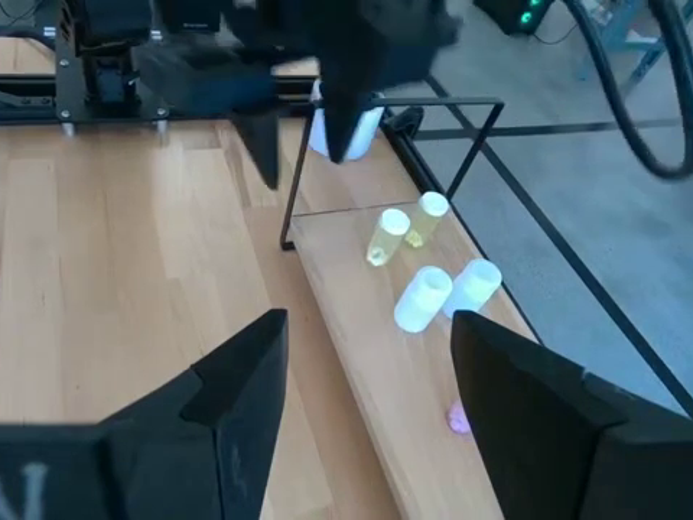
**Question:** Would nudging the white cap at (393,218) a little to the left in the camera's view make the gap between the white cap at (393,218) and the gripper smaller or larger?
**Answer:** smaller

**Question:** Which is nearer to bumping into the top border of the picture: the yellowish bottle at (432,210) or the small white cylindrical bottle at (429,289)?
**Answer:** the yellowish bottle

**Question:** In pixel coordinates where y counts downward from the top row, which of the yellowish bottle at (432,210) or the small white cylindrical bottle at (429,289) has the larger y value?
**Answer:** the small white cylindrical bottle

